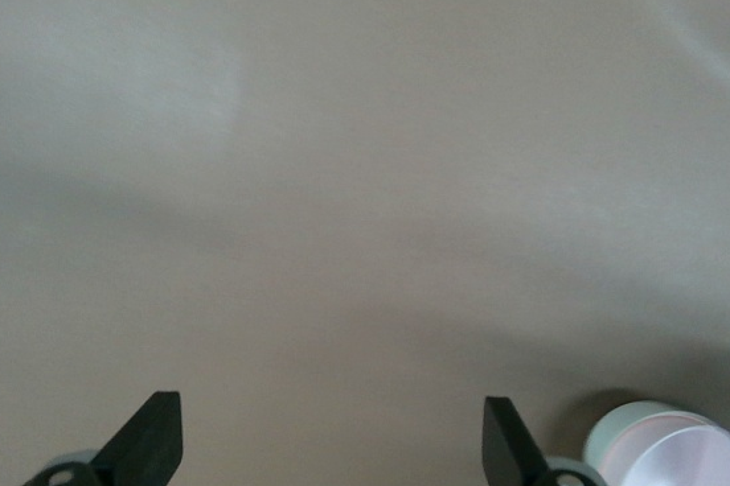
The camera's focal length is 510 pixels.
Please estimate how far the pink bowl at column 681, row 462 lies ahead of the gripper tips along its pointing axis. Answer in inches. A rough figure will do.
9 inches
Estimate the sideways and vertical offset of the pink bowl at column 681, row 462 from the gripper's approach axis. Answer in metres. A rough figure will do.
Right by 0.25 metres and down by 0.14 metres
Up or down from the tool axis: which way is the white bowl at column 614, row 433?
Down
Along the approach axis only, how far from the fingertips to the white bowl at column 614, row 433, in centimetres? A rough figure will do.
25 centimetres
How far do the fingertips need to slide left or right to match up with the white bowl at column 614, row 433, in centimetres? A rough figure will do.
Right by 22 centimetres
